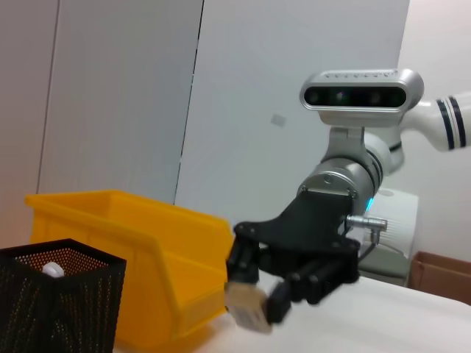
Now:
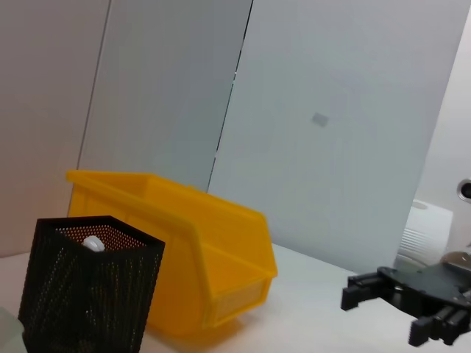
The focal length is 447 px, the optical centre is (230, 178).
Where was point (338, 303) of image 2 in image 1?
hidden
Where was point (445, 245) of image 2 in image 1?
[413, 230]
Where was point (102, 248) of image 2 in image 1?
[62, 273]
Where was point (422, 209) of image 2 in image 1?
[389, 196]
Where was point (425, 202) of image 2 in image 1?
[391, 189]
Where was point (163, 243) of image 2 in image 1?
[125, 260]
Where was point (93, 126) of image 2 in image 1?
[49, 147]
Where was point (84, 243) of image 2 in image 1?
[43, 270]
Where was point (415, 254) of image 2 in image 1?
[386, 240]
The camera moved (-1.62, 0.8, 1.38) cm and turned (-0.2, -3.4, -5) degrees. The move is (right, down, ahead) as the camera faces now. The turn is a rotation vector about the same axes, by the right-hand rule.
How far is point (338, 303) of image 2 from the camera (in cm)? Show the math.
Match in image 1: hidden, so can't triangulate
Estimated depth ≈ 65.0 cm
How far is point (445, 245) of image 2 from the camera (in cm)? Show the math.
Match in image 1: (413, 230)
Lens distortion: small
Without the rotation = (413, 230) rotated by (0.2, 3.4, 5) degrees = (439, 247)
Parallax in x = 439 - 445 = -6 px, too small to triangulate
Estimated depth ≈ 271.1 cm
